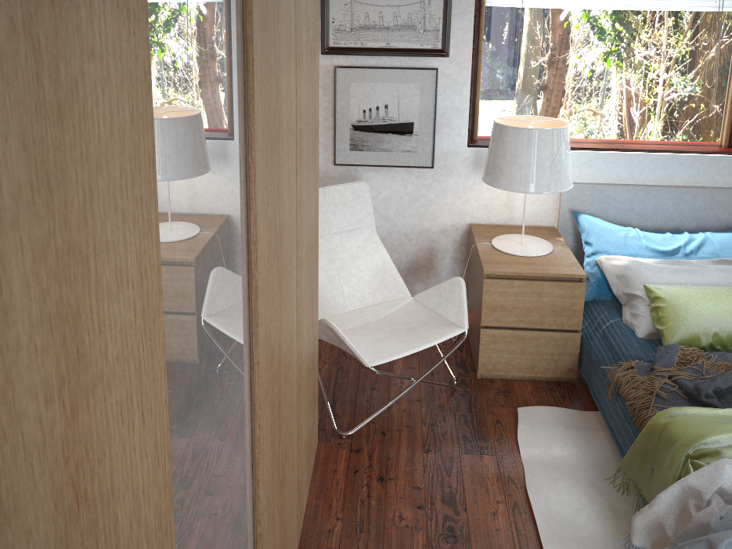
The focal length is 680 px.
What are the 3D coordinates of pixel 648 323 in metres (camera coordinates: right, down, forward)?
(1.16, 0.19, 2.90)

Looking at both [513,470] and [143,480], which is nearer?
[143,480]

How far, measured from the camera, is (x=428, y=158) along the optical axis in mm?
3369

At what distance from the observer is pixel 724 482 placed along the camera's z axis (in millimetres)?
1979

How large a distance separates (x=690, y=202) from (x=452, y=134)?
1.21 meters

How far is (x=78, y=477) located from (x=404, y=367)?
8.94ft

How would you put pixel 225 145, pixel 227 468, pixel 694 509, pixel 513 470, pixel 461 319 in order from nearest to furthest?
pixel 225 145 < pixel 227 468 < pixel 694 509 < pixel 513 470 < pixel 461 319

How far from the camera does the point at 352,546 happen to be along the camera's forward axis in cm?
227

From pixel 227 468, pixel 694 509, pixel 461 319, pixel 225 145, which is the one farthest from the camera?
pixel 461 319

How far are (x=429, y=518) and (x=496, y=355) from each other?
35.5 inches

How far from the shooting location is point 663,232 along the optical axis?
3338 mm

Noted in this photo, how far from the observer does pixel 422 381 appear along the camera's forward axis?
285 cm

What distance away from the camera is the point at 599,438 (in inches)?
109

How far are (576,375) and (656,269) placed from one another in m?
0.58

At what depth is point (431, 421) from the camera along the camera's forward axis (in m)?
2.86

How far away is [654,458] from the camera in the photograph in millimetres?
2305

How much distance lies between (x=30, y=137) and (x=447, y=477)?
2342 millimetres

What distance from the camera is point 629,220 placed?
3434mm

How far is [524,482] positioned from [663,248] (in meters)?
1.32

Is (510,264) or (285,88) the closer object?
(285,88)

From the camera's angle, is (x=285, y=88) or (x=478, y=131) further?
(x=478, y=131)

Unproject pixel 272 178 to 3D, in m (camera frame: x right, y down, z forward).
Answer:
(-0.17, -0.18, 1.24)

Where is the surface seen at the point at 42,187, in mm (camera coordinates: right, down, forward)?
(-209, -56, 436)
